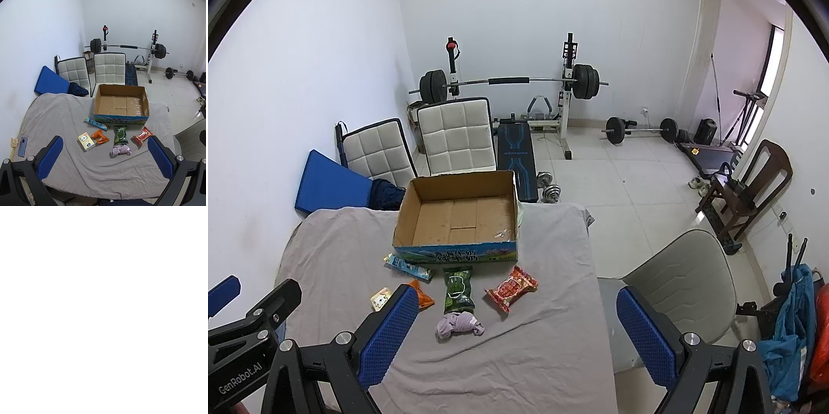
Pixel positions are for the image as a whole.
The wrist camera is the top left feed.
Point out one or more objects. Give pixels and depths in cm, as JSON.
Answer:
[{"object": "orange packet", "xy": [100, 136], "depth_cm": 58.6}, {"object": "phone", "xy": [23, 147], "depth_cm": 51.7}, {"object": "pale tissue pack", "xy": [86, 141], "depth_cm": 55.4}, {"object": "red packet", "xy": [142, 135], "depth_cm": 57.1}, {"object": "blue-and-white packet", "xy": [96, 122], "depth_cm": 63.6}, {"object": "crumpled lilac cloth", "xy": [121, 150], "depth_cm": 51.8}]

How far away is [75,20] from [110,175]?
6.728 ft

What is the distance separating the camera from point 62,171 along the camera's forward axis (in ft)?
1.474

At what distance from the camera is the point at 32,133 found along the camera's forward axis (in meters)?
0.592

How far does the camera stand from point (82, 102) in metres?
0.769

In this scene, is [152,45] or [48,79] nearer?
[48,79]

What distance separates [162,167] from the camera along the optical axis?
0.070 m

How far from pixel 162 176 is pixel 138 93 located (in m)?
0.596

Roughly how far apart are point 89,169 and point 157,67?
261.7cm

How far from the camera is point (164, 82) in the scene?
1.982 m

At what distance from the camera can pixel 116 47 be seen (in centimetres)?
198.3

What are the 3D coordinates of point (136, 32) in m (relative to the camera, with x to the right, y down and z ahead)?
(0.674, -1.466, 1.664)

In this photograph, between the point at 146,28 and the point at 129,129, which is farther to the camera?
the point at 146,28

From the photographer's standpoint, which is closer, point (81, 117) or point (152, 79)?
point (81, 117)

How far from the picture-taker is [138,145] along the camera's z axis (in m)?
0.539

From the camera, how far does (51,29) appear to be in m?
0.840

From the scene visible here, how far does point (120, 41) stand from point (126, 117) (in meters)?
1.954

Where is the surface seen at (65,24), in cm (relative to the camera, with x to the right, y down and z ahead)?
(-53.5, -110.9, 106.1)
